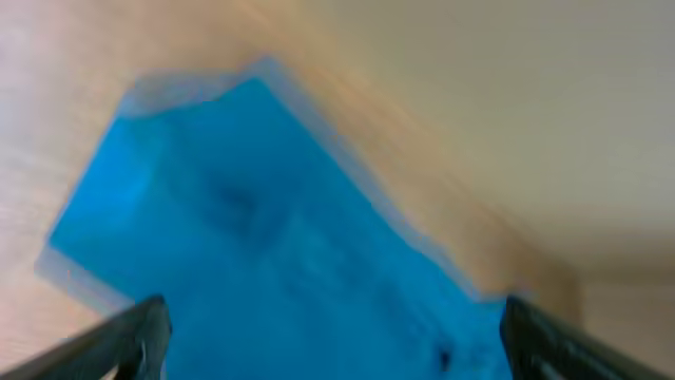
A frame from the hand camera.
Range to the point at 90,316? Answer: 21.1 cm
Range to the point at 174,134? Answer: 25.7 cm
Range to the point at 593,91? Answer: 34.8 cm
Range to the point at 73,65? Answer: 22.0 cm
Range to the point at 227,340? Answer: 26.6 cm
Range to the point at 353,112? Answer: 38.8 cm
